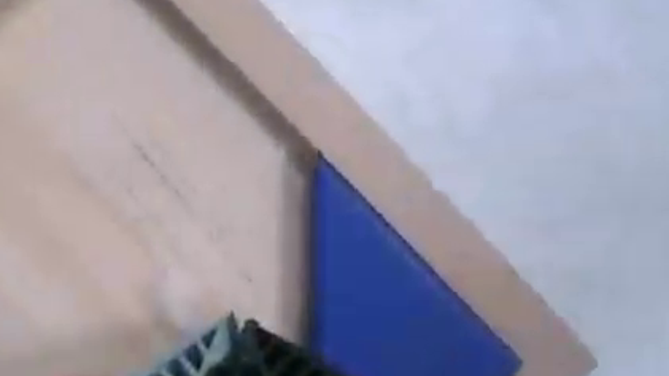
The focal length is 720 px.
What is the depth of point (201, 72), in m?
0.118
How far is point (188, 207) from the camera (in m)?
0.122
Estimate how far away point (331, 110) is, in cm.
11.4
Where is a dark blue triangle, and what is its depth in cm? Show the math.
Position in the image: (394, 327)
Edges: (324, 357), (423, 261)
Size in pixels = sqrt((423 - 324)^2 + (357 - 261)^2) = 138 px
Real size: about 2.3 cm
Depth = focal length * real size / size in pixels = 720 * 2.3 / 138 = 12.0 cm
